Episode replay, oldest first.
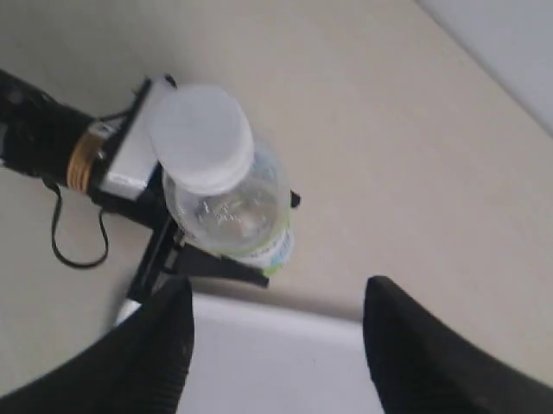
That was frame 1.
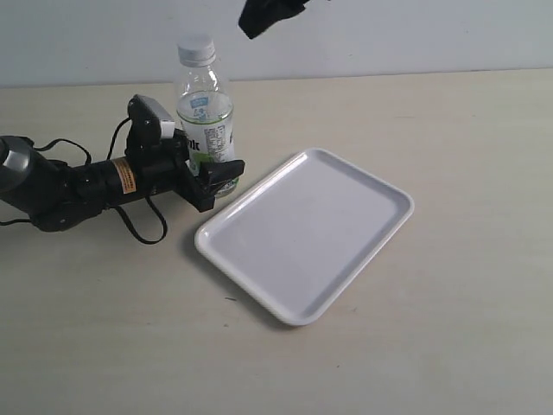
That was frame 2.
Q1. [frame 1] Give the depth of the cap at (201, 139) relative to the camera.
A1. Estimated at 0.162 meters.

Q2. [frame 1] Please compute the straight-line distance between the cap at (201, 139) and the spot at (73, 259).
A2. Straight line: 0.287 meters.

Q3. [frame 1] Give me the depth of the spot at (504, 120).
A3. Roughly 0.415 meters from the viewpoint.

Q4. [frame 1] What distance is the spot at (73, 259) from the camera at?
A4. Approximately 0.390 meters.

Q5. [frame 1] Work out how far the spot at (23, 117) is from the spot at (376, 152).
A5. About 0.294 meters apart.

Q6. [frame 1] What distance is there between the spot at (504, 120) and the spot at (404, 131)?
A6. I'd say 0.097 meters.

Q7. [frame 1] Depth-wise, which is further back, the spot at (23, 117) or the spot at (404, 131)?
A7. The spot at (404, 131) is the farther one.

